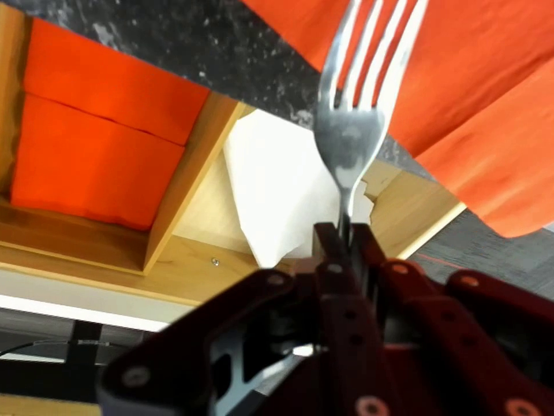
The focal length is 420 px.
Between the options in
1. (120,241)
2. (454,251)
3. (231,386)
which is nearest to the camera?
(231,386)

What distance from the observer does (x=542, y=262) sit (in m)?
2.017

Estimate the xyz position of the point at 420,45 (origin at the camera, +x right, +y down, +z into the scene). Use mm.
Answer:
(58, -66, 174)

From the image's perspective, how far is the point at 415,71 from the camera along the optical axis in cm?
18.2

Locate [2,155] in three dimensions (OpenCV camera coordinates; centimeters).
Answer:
(-23.1, -4.4, 35.0)

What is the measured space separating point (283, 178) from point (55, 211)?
22.3 cm

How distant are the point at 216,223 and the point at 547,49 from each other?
34.9 centimetres

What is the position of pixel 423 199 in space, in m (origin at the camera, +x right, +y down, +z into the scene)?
(0.137, -0.008, 0.401)

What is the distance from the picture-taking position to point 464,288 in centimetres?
12.0

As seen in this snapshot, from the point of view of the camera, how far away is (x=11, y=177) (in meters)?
0.378

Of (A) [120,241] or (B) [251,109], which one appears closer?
(B) [251,109]

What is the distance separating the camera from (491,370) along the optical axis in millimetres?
79

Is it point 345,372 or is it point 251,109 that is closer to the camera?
point 345,372

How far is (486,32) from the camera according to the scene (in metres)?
0.173

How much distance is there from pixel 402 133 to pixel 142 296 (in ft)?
1.029

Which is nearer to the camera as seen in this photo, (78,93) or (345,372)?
(345,372)

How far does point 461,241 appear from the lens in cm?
183.2

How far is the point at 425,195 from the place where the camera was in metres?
0.399

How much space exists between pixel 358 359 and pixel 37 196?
392mm

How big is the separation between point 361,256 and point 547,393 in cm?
7.6

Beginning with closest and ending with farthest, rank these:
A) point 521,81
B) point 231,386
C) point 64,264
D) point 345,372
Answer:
point 345,372
point 231,386
point 521,81
point 64,264

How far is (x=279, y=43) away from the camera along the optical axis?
0.168 m

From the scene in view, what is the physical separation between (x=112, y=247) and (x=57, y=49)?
7.51 inches
